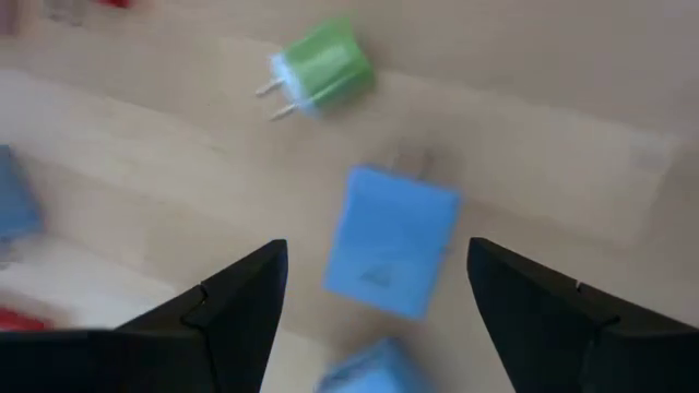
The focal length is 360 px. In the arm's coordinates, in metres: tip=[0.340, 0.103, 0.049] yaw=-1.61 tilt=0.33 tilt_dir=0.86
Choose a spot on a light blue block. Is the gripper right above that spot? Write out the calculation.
Light blue block: at (399, 212)
Spot straight below the gripper: (396, 228)
Gap right in the picture ≈ 0.001 m
Gap up in the picture ≈ 0.006 m
Picture right, in the arm's axes = (cos(yaw), sin(yaw)) = (cos(-1.61), sin(-1.61)) = (-0.039, -0.999)
Picture up, in the arm's axes = (-sin(yaw), cos(yaw)) = (0.999, -0.039)
Move = gap right * picture right + gap up * picture up = 0.001 * (-0.039, -0.999) + 0.006 * (0.999, -0.039) = (0.006, -0.001) m
Goal = tip + move = (0.340, 0.103) + (0.006, -0.001) = (0.346, 0.102) m
Length of the move = sqrt(0.006^2 + (-0.001)^2) = 0.006 m
Lined up (within 0.02 m)? 0.006 < 0.02, so yes
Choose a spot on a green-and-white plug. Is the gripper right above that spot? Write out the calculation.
Green-and-white plug: at (321, 67)
Spot straight below the gripper: (396, 228)
Gap right in the picture ≈ -0.031 m
Gap up in the picture ≈ 0.063 m
Picture right, in the arm's axes = (cos(yaw), sin(yaw)) = (cos(-1.61), sin(-1.61)) = (-0.039, -0.999)
Picture up, in the arm's axes = (-sin(yaw), cos(yaw)) = (0.999, -0.039)
Move = gap right * picture right + gap up * picture up = -0.031 * (-0.039, -0.999) + 0.063 * (0.999, -0.039) = (0.064, 0.029) m
Goal = tip + move = (0.340, 0.103) + (0.064, 0.029) = (0.404, 0.132) m
Length of the move = sqrt(0.064^2 + 0.029^2) = 0.070 m
Lined up (within 0.02 m)? 0.070 >= 0.02, so no
